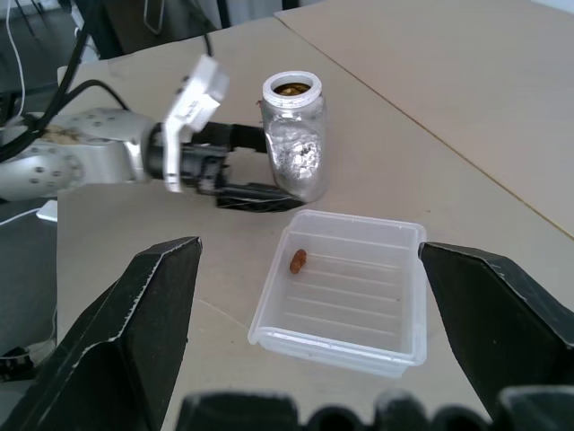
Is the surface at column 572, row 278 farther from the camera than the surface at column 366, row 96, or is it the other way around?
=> the surface at column 366, row 96
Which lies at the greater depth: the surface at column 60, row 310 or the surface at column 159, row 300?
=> the surface at column 60, row 310
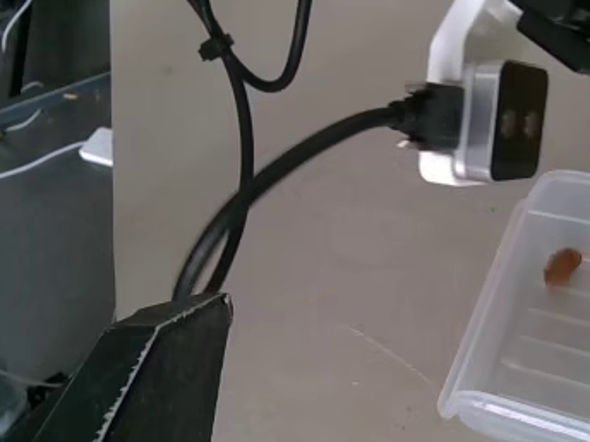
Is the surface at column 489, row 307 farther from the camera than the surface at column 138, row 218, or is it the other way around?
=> the surface at column 138, row 218
